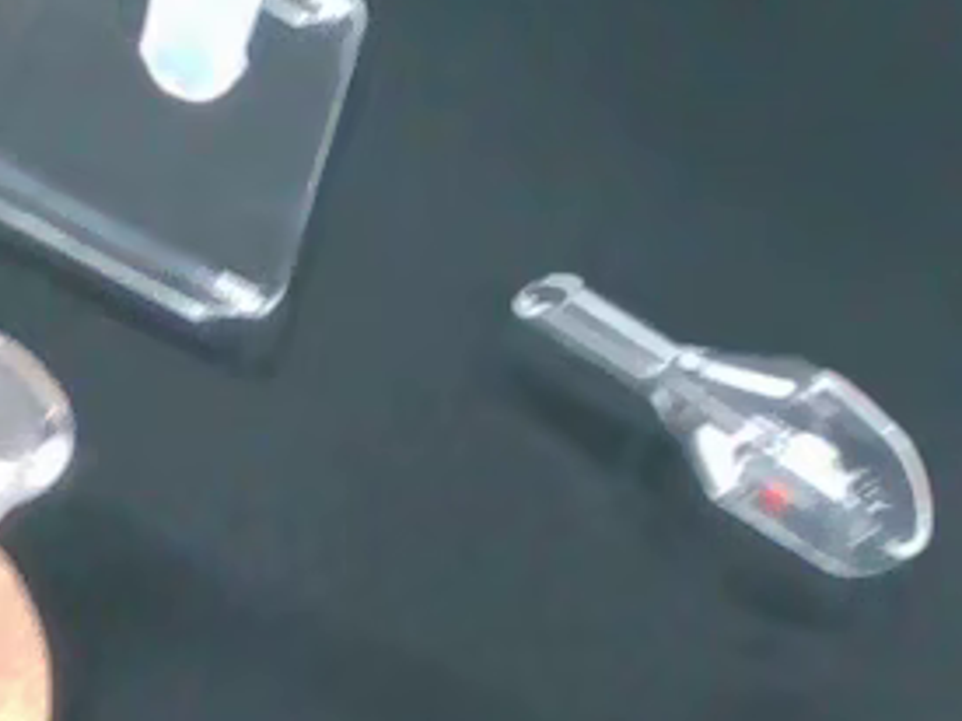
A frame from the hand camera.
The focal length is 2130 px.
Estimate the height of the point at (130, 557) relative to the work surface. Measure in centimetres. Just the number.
0.0
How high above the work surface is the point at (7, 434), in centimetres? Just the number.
9.8
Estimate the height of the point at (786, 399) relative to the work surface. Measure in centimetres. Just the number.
1.9
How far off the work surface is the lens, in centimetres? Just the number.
31.6
